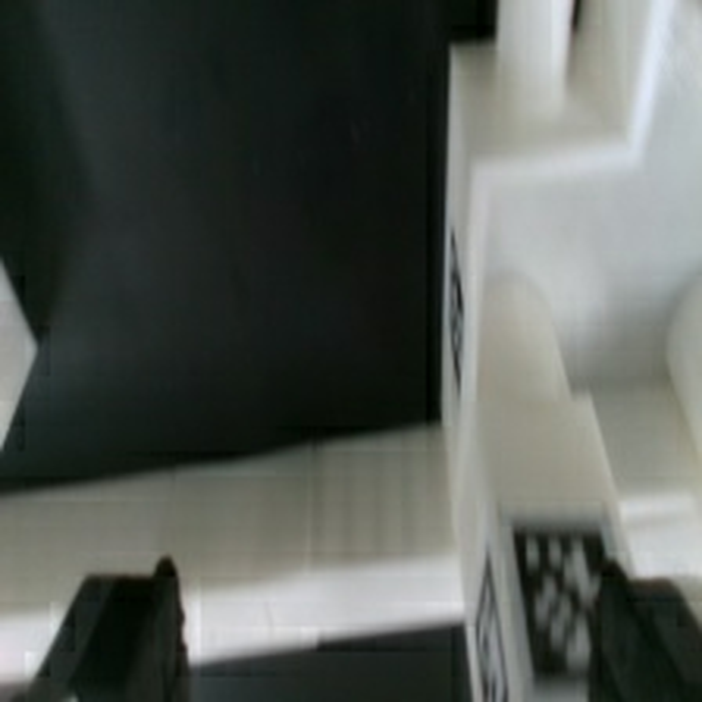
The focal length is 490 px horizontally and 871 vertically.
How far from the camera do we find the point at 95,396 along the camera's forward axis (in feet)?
0.546

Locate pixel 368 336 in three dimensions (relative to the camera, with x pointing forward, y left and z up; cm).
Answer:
(15.7, -0.4, 0.2)

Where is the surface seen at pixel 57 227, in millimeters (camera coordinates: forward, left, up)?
(141, 85, 19)

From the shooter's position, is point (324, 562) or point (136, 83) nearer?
point (136, 83)

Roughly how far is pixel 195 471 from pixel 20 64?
0.091 m

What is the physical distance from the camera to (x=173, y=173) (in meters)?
0.134

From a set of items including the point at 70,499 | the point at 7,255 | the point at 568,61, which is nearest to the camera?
the point at 568,61

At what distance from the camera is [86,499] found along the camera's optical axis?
0.182 meters

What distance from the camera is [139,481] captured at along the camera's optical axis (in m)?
0.182

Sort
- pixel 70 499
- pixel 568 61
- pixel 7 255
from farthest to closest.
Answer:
1. pixel 70 499
2. pixel 7 255
3. pixel 568 61

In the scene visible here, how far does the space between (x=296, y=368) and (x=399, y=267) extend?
0.131 ft

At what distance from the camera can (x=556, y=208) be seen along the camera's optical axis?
0.138 metres

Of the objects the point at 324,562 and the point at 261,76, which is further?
the point at 324,562

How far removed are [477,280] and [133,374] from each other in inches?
4.44

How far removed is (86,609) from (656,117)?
141 mm

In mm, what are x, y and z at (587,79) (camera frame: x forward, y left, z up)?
(110, -51, 33)

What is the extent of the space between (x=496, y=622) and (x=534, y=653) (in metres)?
0.013

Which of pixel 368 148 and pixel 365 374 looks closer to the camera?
pixel 368 148

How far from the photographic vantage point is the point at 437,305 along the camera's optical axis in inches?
5.99

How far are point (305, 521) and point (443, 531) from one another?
0.046 metres

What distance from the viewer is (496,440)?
4.83 inches

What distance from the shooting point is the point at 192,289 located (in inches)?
5.89

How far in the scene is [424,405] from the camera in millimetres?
169
